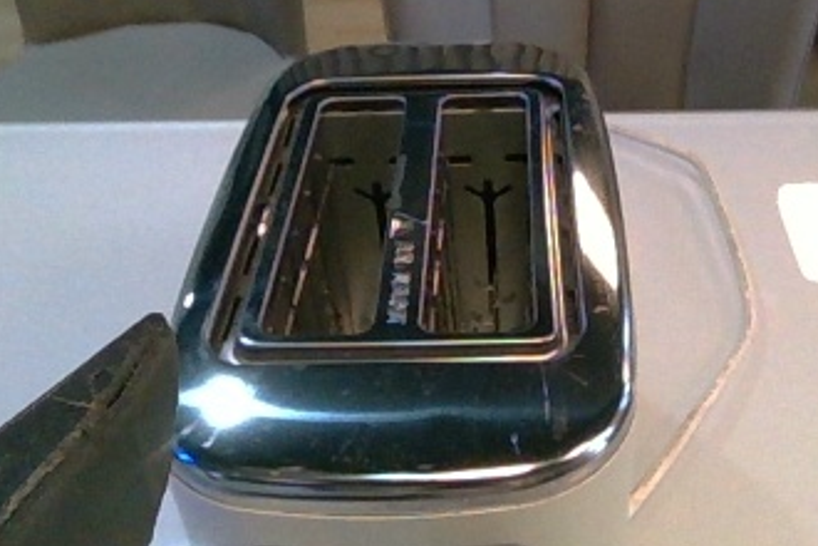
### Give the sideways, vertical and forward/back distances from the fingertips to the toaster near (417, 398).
The toaster near (417, 398) is 3 cm to the left, 14 cm down and 14 cm forward.

